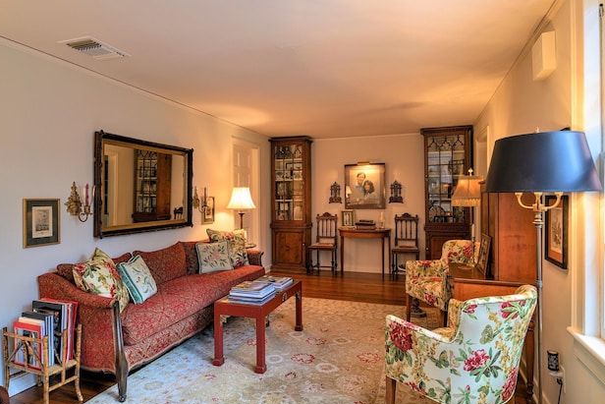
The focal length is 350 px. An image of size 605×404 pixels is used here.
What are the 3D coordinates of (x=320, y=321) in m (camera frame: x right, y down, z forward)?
(0.20, 1.30, 3.84)

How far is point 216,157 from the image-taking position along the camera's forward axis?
509 cm

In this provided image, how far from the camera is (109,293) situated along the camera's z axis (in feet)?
8.85

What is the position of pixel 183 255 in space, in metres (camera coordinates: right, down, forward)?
(-1.35, 0.60, 4.04)

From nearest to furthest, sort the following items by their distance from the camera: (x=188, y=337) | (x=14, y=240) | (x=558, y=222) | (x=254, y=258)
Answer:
(x=558, y=222) < (x=14, y=240) < (x=188, y=337) < (x=254, y=258)

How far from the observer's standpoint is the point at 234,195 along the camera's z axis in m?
5.10

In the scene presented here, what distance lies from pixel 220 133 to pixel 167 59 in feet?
7.42

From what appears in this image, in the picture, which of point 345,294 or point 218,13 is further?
point 345,294

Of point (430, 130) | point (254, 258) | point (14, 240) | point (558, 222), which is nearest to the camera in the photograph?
point (558, 222)

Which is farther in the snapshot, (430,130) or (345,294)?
(430,130)

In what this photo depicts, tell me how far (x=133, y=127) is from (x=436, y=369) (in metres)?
3.49

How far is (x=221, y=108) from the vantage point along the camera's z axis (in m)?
4.54

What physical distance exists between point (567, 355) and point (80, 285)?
3.14 metres

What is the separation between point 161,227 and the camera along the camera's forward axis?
4042 mm

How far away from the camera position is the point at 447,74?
10.8ft

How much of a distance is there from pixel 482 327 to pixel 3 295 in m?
3.09

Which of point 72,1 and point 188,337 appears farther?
point 188,337

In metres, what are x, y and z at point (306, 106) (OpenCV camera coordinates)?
(0.06, -1.18, 4.40)

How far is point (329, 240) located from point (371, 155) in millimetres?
1772

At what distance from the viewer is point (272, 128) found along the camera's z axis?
5807 millimetres

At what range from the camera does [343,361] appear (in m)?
2.91

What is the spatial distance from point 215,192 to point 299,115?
5.25 feet

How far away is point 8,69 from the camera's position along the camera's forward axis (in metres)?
2.58
